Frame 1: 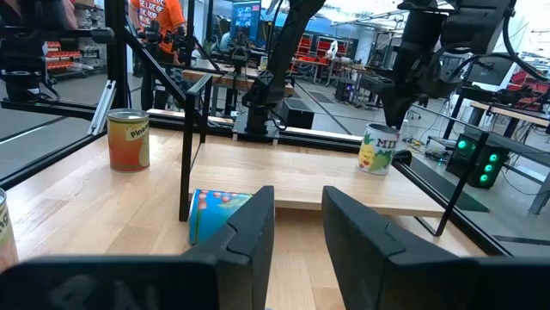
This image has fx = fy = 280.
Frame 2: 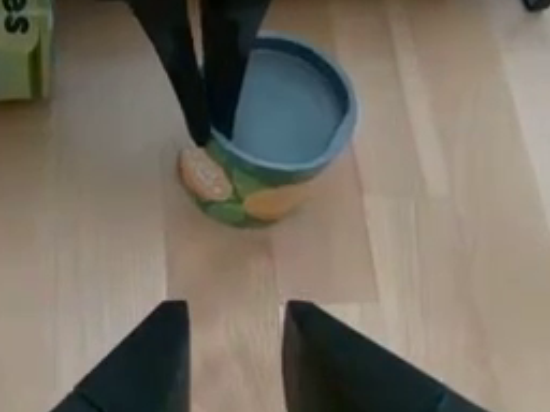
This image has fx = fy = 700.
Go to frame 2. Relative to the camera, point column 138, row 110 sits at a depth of 0.326 meters.
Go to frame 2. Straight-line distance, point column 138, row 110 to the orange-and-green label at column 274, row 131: 0.080 meters.
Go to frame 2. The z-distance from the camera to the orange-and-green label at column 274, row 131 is 0.279 meters.
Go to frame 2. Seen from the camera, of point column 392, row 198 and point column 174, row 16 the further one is point column 392, row 198.
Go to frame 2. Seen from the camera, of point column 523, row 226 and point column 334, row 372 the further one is point column 523, row 226.
